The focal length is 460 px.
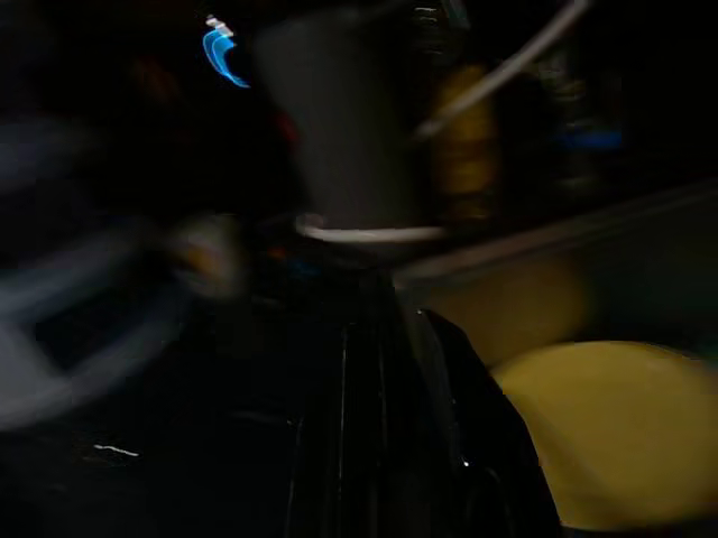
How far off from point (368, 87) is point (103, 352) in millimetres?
343

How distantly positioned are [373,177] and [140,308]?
0.869ft

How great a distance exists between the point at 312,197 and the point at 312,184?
16 millimetres

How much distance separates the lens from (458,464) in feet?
0.210

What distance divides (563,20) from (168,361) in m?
0.449

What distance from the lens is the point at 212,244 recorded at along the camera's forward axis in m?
0.500

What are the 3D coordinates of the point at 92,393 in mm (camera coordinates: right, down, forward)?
(-245, 122, 411)

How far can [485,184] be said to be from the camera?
506 millimetres

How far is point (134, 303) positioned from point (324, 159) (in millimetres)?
235

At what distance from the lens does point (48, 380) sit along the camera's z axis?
38.8cm

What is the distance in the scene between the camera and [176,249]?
489 mm

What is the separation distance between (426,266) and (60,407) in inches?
14.45

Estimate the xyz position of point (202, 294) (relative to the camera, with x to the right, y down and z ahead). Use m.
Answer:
(-0.178, 0.038, 0.508)

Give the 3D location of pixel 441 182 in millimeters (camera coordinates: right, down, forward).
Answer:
(87, -86, 502)

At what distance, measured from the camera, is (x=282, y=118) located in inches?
17.09

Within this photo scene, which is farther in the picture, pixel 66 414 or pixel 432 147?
pixel 432 147

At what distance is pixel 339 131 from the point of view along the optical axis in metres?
0.421

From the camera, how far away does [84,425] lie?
37.8cm

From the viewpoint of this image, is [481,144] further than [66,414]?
Yes

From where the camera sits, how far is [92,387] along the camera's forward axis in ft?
1.351
